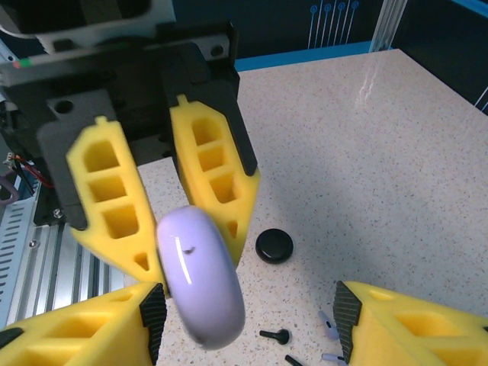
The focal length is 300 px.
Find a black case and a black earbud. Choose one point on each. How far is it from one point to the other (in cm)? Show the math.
Black case: at (274, 245), depth ≈ 38.3 cm
Black earbud: at (274, 334), depth ≈ 32.6 cm
Gap in the image plane ≈ 8.6 cm
Depth gap = 38.3 − 32.6 = 5.7 cm
Total distance = √(gap in the image plane² + depth gap²) = √(8.6² + 5.7²) = 10.3 cm
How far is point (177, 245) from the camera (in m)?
0.087
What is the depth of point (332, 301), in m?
0.355
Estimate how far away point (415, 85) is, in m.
0.660
